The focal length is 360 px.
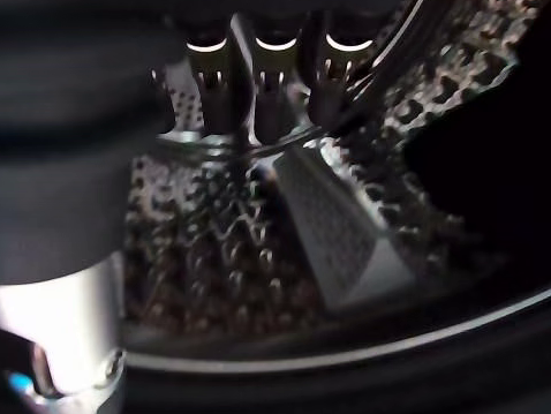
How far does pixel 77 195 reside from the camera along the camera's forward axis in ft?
0.185

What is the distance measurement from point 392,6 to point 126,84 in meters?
0.061

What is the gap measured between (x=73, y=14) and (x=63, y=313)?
54 millimetres

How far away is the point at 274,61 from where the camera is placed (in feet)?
0.358

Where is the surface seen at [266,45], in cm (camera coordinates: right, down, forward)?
(-0.3, -4.5, 10.5)

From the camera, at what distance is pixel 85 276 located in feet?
0.219

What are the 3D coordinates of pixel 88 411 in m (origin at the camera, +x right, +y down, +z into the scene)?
(-0.046, 0.050, 0.082)

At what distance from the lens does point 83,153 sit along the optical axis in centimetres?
5.2

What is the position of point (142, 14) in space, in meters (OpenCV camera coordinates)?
(-0.019, -0.027, 0.051)

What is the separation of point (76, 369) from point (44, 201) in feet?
0.145

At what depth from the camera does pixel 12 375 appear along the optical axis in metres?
0.073

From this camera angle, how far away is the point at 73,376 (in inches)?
2.98

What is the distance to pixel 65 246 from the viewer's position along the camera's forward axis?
0.198 feet

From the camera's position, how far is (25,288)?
0.062 metres

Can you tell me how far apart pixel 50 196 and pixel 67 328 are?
3.2 cm

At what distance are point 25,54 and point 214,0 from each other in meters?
0.044

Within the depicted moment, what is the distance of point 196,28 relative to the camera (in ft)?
0.304
